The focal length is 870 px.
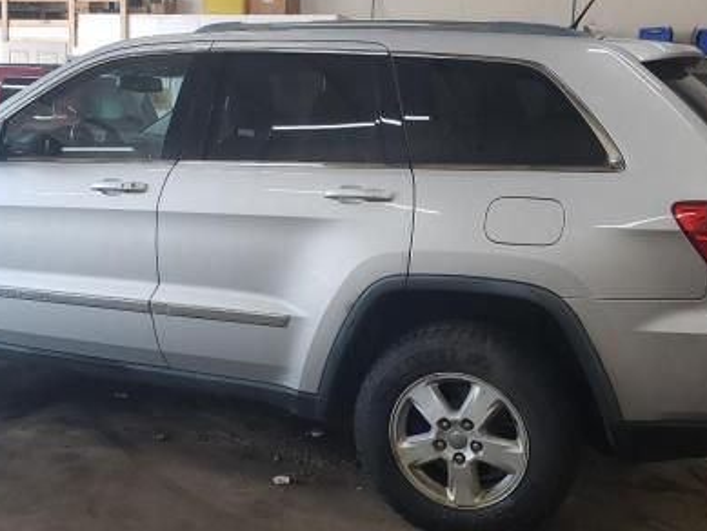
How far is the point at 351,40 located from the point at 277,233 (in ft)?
2.56

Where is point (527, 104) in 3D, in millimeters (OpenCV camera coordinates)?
(587, -543, 3000)

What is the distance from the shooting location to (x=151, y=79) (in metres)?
3.71

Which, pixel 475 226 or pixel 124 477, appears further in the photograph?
pixel 124 477

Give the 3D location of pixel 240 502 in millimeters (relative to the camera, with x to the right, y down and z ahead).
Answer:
(-444, 934, 3410)

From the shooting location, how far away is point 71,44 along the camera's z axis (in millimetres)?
12549

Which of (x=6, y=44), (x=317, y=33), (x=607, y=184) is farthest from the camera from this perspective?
(x=6, y=44)

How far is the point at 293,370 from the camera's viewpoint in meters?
3.29

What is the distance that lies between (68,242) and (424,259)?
155 cm

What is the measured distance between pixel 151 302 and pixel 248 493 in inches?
33.9

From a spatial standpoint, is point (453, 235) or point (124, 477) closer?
point (453, 235)

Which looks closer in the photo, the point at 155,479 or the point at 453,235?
the point at 453,235

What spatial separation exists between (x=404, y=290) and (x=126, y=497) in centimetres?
140

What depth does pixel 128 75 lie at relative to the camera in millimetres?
3724

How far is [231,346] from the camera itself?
3.37 metres

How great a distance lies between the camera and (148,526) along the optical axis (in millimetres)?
3167

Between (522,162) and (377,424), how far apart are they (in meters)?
1.05

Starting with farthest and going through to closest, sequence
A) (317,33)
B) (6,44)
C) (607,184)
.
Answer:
(6,44)
(317,33)
(607,184)

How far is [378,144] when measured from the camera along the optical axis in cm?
315

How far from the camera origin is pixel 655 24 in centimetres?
1138

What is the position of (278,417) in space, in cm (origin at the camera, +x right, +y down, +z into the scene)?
(-37, 76, 433)

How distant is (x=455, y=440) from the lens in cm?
308

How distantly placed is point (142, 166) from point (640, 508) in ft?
7.92
